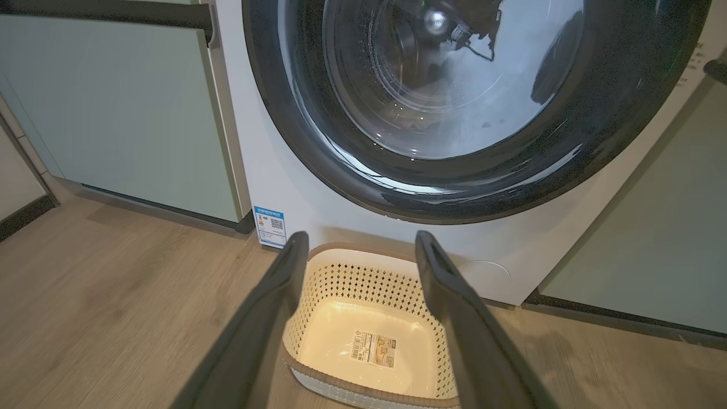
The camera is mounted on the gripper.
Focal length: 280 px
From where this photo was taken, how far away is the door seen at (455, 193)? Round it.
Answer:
The camera is 0.40 metres from the door seen at (455, 193).
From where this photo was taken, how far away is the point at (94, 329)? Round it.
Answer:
The camera is 0.51 metres from the point at (94, 329).
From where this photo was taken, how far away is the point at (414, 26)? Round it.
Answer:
The camera is 0.34 metres from the point at (414, 26).
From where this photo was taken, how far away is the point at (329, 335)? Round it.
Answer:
The camera is 0.53 metres from the point at (329, 335).
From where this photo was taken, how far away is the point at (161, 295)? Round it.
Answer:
The camera is 0.58 metres from the point at (161, 295).
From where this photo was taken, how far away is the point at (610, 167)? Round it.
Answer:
The camera is 0.36 metres from the point at (610, 167).
